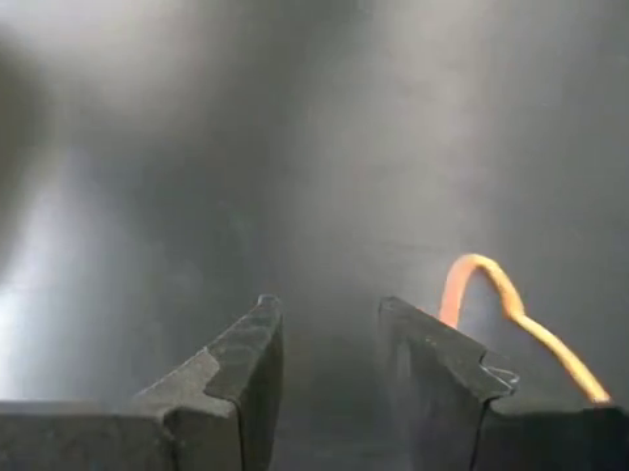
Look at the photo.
The distance separating the surface at 351,76 and the surface at 101,151 is roughly 13.5 centimetres.
The distance separating the surface at 349,67 and the surface at 55,149 is roughly 16.2 centimetres.
The distance separating the surface at 566,165 and the surface at 197,114 is roughly 17.2 centimetres.
The range from the camera to the surface at 197,114 is 21.6 centimetres.
